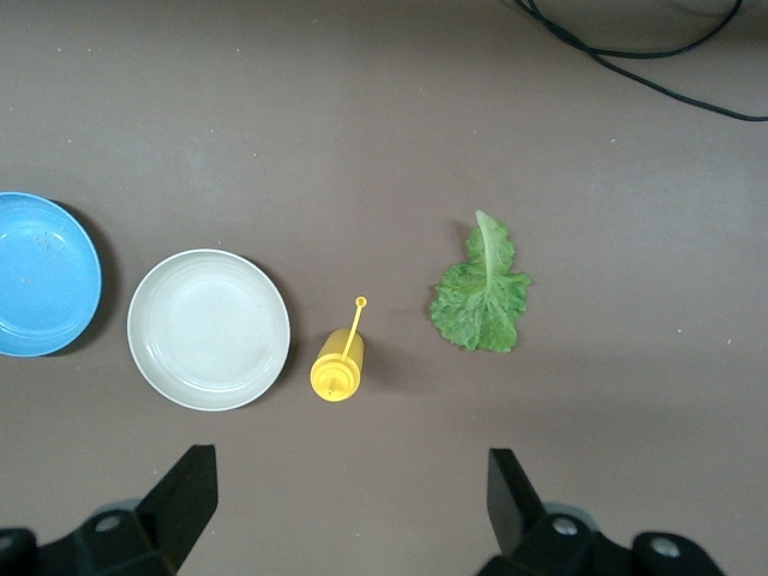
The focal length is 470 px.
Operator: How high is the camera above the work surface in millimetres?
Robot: about 573 mm
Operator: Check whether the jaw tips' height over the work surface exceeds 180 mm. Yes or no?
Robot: yes
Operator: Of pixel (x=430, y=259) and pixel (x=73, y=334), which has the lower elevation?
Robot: pixel (x=430, y=259)
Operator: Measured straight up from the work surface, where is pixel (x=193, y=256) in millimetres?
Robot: about 21 mm
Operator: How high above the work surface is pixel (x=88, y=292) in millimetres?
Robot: about 16 mm
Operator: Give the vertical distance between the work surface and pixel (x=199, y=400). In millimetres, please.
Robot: about 19 mm
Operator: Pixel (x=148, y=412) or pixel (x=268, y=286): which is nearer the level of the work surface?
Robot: pixel (x=148, y=412)
